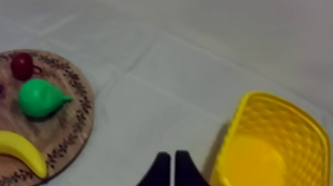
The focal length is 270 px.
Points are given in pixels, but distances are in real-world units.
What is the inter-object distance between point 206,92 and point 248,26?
189 mm

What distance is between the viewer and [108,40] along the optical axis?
1.927 ft

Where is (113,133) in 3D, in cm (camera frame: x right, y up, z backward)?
(-8.6, -6.6, -42.9)

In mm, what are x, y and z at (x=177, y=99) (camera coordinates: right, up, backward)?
(21, -12, -510)

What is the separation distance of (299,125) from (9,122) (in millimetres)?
497

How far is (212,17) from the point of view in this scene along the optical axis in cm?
60.6

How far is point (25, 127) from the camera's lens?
0.399 meters

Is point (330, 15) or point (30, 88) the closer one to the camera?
point (30, 88)

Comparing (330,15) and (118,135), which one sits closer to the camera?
(118,135)

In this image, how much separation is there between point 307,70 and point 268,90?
0.354ft

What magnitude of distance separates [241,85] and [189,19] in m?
0.204

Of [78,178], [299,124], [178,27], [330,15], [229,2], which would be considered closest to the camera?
[78,178]

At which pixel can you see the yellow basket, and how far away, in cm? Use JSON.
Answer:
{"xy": [275, 168], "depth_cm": 43.7}

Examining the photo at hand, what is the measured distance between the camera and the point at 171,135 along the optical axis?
0.451 metres

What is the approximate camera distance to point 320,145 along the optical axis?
1.277 feet

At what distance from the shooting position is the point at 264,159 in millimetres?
447

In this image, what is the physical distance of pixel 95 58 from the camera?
1.779 feet

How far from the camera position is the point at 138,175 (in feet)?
1.273
